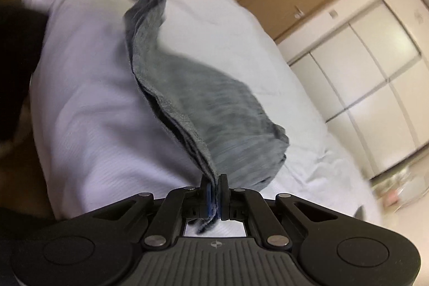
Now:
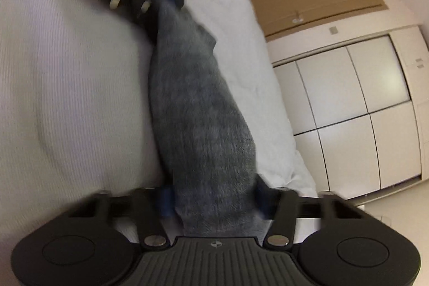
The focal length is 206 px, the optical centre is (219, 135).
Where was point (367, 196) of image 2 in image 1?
[409, 159]
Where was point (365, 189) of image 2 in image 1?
[404, 152]
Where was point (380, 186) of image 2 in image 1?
[416, 147]
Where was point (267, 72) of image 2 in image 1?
[284, 73]
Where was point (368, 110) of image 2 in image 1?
[385, 77]
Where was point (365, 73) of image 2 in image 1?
[374, 43]
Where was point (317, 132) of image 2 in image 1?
[347, 111]
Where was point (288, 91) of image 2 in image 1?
[311, 81]
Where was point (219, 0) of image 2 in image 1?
[228, 31]
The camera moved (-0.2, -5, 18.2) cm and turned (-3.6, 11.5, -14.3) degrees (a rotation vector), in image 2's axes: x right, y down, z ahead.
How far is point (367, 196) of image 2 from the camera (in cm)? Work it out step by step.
In image 1: (409, 159)
Lens distortion: too large to triangulate
Depth ≈ 181.9 cm
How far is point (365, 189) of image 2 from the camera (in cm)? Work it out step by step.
In image 1: (404, 152)
Lens distortion: too large to triangulate
Depth ≈ 182.2 cm
